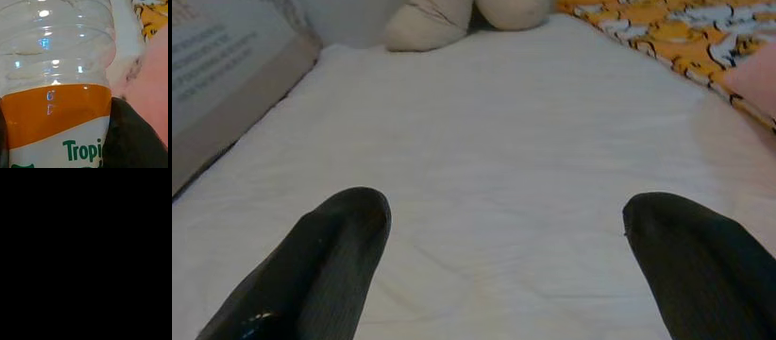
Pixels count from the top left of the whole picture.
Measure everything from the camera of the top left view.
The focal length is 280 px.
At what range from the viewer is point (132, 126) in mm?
80

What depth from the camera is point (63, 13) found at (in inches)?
3.52

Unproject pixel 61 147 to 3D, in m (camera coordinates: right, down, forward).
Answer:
(-0.006, 0.017, 0.077)

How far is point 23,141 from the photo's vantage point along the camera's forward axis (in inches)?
3.06

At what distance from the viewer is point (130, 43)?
1.825ft

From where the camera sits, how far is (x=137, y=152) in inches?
2.84

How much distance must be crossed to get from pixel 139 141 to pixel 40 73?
33 millimetres

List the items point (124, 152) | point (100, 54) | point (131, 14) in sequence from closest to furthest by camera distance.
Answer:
point (124, 152), point (100, 54), point (131, 14)

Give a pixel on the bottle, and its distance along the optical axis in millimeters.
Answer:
(48, 89), 79 millimeters

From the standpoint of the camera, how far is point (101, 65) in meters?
0.094

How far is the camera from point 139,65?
20.9cm

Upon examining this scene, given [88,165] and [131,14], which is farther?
[131,14]

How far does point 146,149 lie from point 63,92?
2.6 cm

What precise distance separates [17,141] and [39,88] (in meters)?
0.016

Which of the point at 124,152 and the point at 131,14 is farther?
the point at 131,14

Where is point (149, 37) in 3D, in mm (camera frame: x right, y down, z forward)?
(121, -88, 568)

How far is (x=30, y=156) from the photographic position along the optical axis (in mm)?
77
